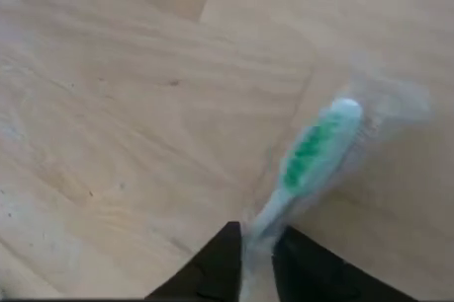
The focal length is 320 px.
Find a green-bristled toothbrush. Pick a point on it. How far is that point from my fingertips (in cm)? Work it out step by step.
Where the fingertips would meet: at (256, 233), depth ≈ 10.9 cm
Green-bristled toothbrush: at (310, 164), depth ≈ 8.8 cm
Forward = object depth - fingertip depth = 8.8 - 10.9 = -2.1 cm
Right of the fingertips ≈ 1.3 cm
Down from the fingertips ≈ -2.3 cm
Total distance = √(forward² + right² + down²) = √((-2.1)² + 1.3² + (-2.3)²) = 3.4 cm
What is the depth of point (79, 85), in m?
0.120
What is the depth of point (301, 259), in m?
0.076
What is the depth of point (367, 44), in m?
0.087
